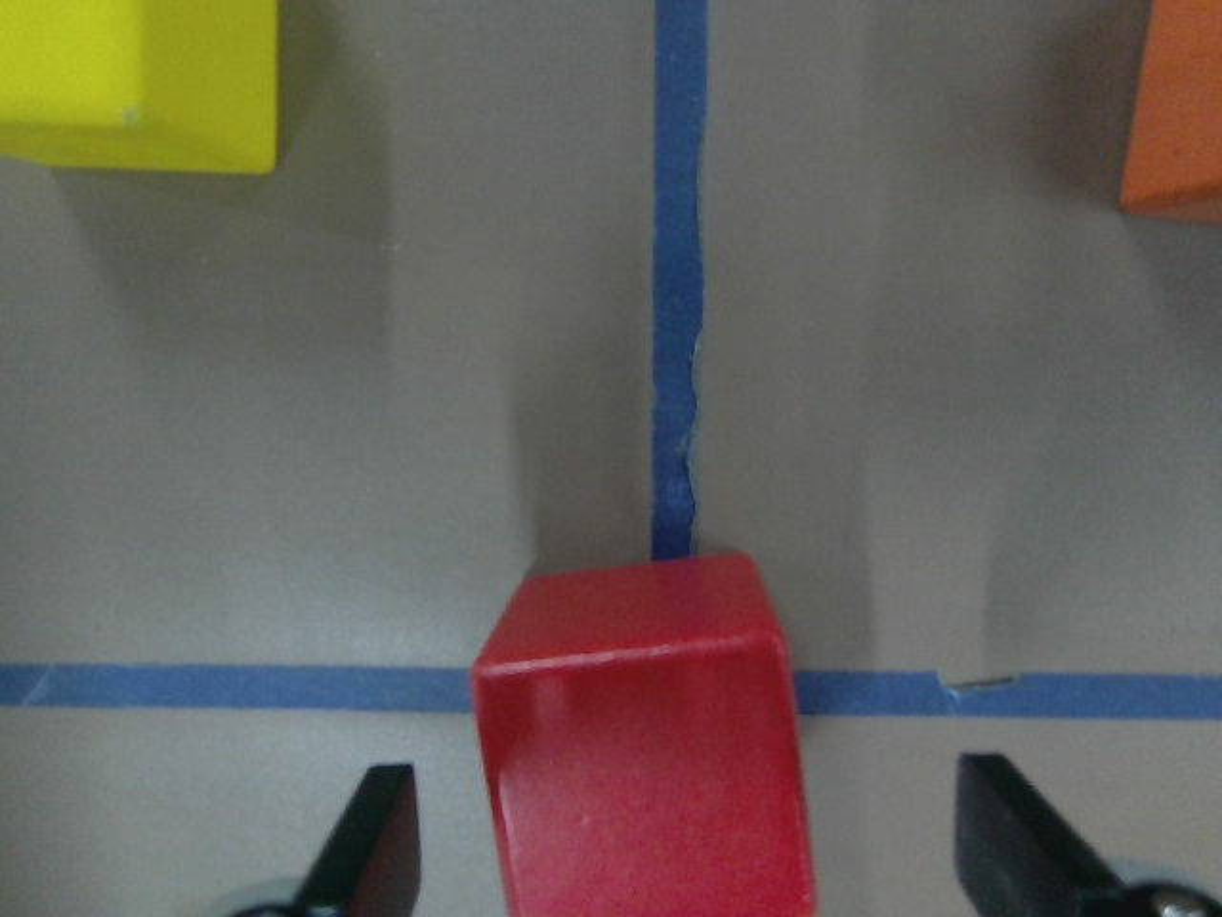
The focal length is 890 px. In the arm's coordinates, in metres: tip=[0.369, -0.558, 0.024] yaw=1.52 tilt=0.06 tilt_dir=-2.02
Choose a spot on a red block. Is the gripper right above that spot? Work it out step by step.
Red block: at (634, 686)
Going straight down, the gripper lands at: (680, 778)
Error right in the image ≈ -0.007 m
Error up in the image ≈ 0.026 m
Image right, in the arm's axes = (cos(yaw), sin(yaw)) = (cos(1.52), sin(1.52)) = (0.051, 0.999)
Image up, in the arm's axes = (-sin(yaw), cos(yaw)) = (-0.999, 0.051)
Move = error right × image right + error up × image up = -0.007 × (0.051, 0.999) + 0.026 × (-0.999, 0.051) = (-0.026, -0.006) m
New position = tip + move = (0.369, -0.558) + (-0.026, -0.006) = (0.343, -0.564) m
Distance to move = √((-0.026)² + (-0.006)²) = 0.027 m
Lined up (within 0.02 m)? 0.027 ≥ 0.02, so no
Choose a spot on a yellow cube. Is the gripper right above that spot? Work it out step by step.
Yellow cube: at (111, 85)
Going straight down, the gripper lands at: (680, 778)
Error right in the image ≈ -0.079 m
Error up in the image ≈ 0.115 m
Image right, in the arm's axes = (cos(yaw), sin(yaw)) = (cos(1.52), sin(1.52)) = (0.051, 0.999)
Image up, in the arm's axes = (-sin(yaw), cos(yaw)) = (-0.999, 0.051)
Move = error right × image right + error up × image up = -0.079 × (0.051, 0.999) + 0.115 × (-0.999, 0.051) = (-0.119, -0.073) m
New position = tip + move = (0.369, -0.558) + (-0.119, -0.073) = (0.250, -0.631) m
Distance to move = √((-0.119)² + (-0.073)²) = 0.140 m
Lined up (within 0.02 m)? 0.140 ≥ 0.02, so no
